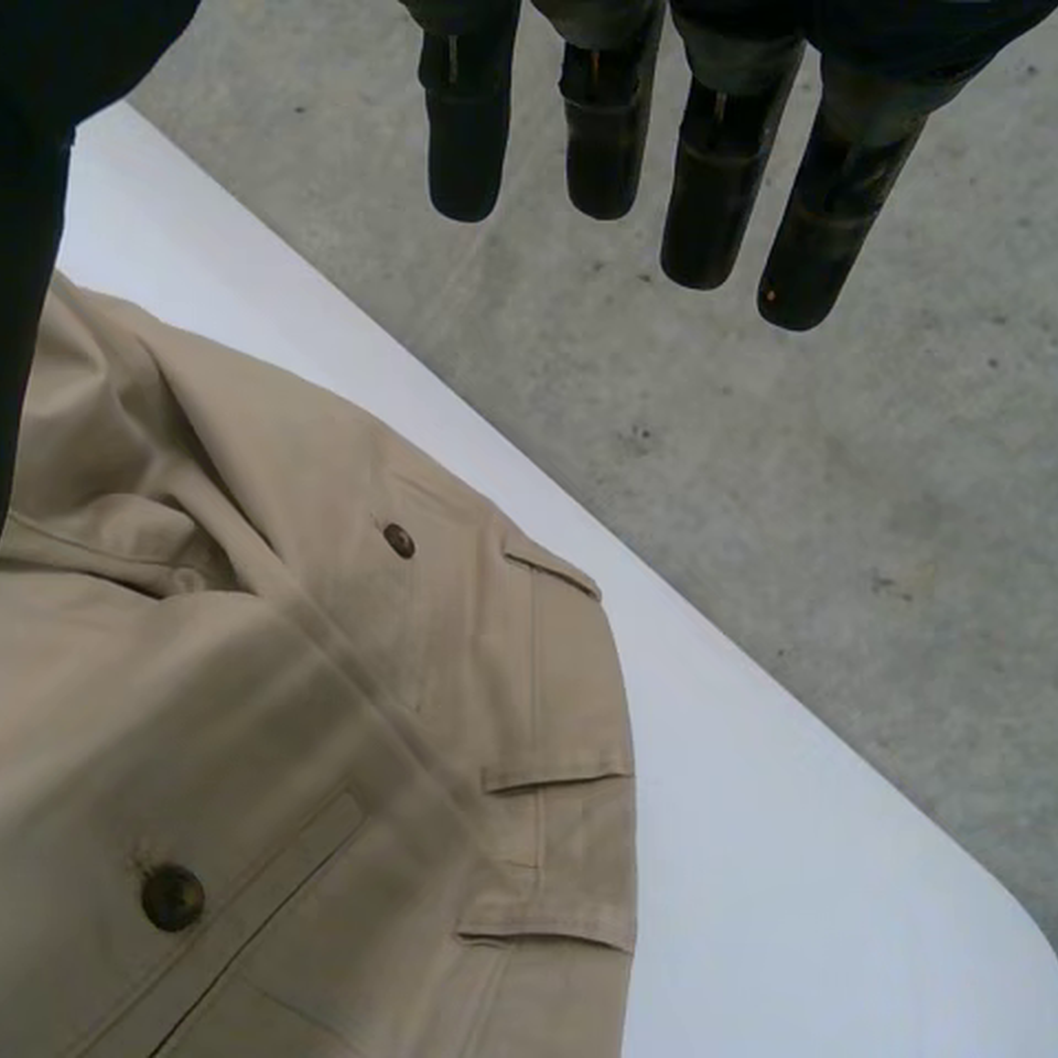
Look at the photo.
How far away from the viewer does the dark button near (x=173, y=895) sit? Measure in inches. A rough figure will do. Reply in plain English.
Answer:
From the viewpoint of this photo, the dark button near (x=173, y=895) is 9 in away.
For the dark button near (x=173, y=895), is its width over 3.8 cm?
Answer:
No.
